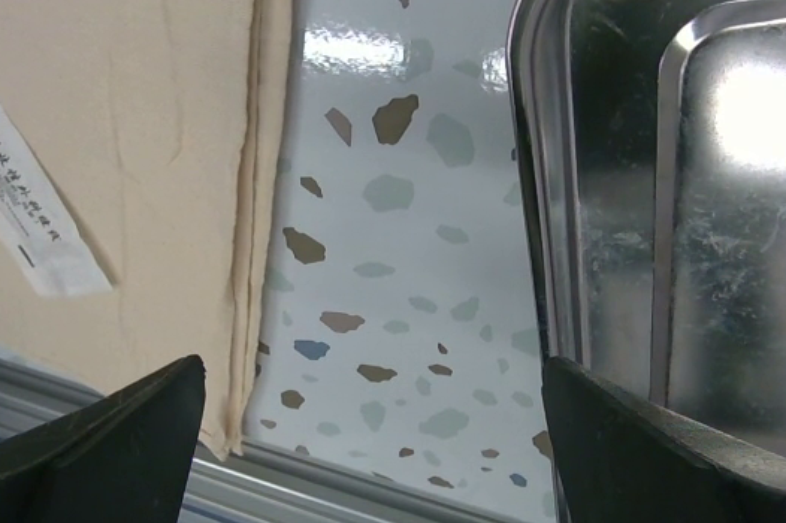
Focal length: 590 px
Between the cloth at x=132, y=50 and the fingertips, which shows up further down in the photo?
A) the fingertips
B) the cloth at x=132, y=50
A)
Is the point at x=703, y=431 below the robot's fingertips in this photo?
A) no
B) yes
B)
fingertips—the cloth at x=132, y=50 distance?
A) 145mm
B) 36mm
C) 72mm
A)
